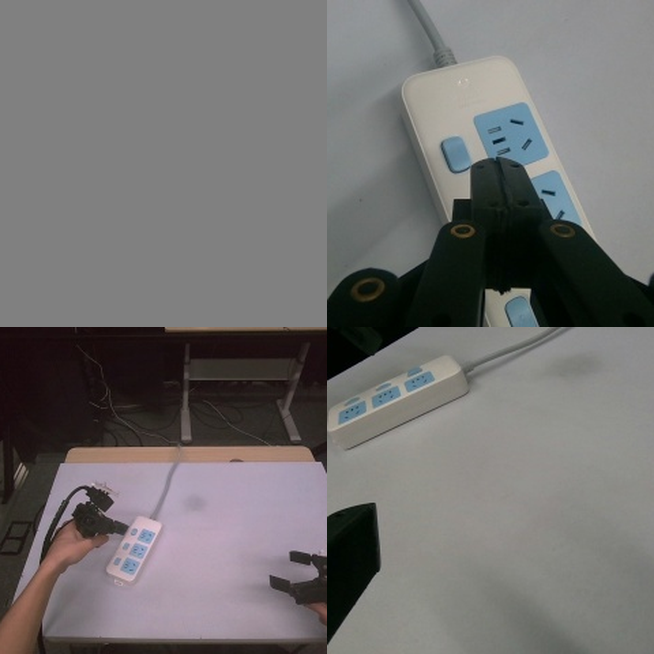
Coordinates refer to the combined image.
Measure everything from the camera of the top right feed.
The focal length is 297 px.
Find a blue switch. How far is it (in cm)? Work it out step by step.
Location: (455, 153)
Opposite edges: (449, 138), (462, 170)
Apparent size = √((462 − 449)² + (170 − 138)²) = 35 px
True size ≈ 1.8 cm
Depth = focal length × true size / apparent size = 297 × 1.8 / 35 = 15.3 cm
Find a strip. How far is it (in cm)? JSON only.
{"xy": [471, 95], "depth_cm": 16.5}
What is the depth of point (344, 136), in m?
0.17
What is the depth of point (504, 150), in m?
0.16
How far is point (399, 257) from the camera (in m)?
0.16
